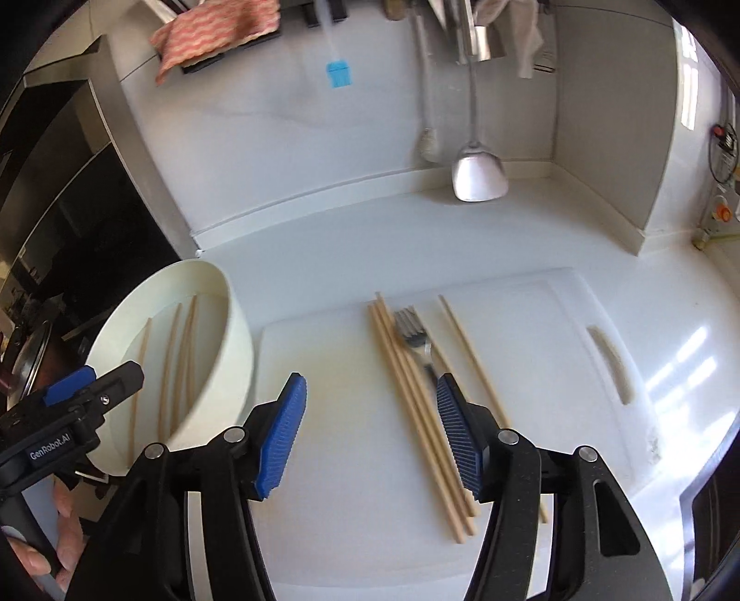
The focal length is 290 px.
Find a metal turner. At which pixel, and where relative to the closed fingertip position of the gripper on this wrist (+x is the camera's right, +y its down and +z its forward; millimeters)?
(478, 178), offset (165, -251, 256)

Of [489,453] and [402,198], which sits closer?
[489,453]

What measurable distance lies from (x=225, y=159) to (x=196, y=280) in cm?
21.2

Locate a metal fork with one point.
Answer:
(413, 337)

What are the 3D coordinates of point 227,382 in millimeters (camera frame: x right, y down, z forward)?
(-126, 58, 221)

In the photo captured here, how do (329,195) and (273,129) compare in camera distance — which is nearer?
(273,129)

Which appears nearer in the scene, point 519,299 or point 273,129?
point 519,299

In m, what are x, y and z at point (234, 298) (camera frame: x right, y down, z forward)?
(-0.136, -0.016, 0.258)

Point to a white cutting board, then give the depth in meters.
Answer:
(531,347), 0.241 meters

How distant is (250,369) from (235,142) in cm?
35.5

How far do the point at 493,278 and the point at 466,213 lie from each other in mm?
153

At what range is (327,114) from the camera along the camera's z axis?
35.7cm

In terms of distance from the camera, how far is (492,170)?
1.242 ft

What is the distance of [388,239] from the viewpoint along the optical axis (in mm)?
386

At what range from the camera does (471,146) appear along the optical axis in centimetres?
37.1

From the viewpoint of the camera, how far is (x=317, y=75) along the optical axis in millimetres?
302

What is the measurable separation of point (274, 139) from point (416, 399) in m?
0.422

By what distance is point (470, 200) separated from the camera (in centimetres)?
41.1

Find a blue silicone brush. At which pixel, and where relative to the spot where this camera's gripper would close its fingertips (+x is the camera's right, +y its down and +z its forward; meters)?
(338, 74), offset (-0.044, -0.345, 0.137)

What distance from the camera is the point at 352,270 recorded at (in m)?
0.358

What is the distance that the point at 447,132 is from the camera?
397 millimetres
